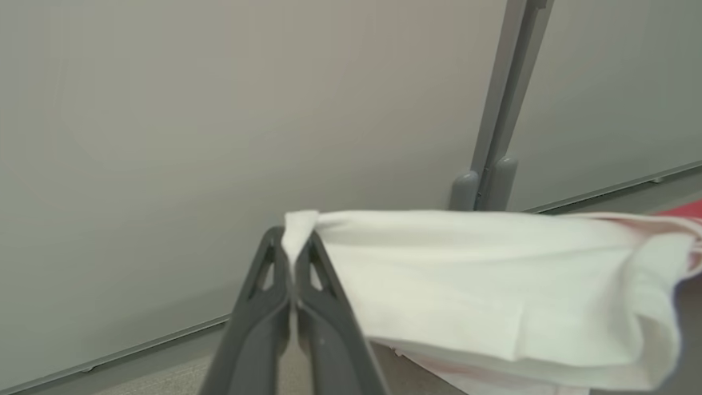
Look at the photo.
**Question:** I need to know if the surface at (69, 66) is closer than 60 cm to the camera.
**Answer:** Yes

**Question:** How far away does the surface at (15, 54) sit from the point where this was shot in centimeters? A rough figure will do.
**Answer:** 25 cm

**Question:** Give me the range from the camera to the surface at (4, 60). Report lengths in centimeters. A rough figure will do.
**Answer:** 25 cm

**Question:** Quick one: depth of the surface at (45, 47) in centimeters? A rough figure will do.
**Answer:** 26 cm

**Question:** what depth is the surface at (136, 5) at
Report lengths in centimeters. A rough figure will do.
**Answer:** 27 cm

